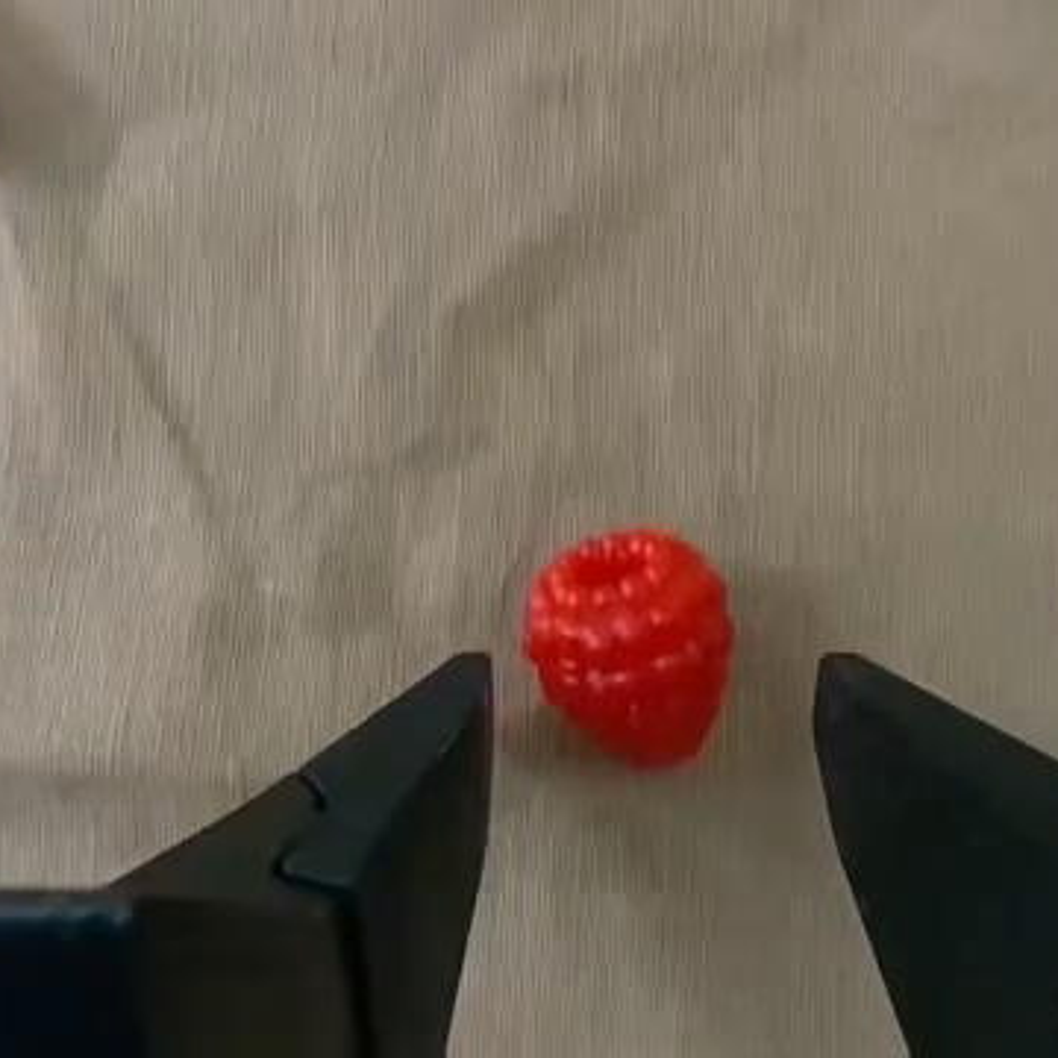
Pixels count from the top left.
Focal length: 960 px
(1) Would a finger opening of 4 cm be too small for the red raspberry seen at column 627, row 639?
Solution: No.
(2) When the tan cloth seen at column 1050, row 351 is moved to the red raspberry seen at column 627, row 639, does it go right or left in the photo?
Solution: left
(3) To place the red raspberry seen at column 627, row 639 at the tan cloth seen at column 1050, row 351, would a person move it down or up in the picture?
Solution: up
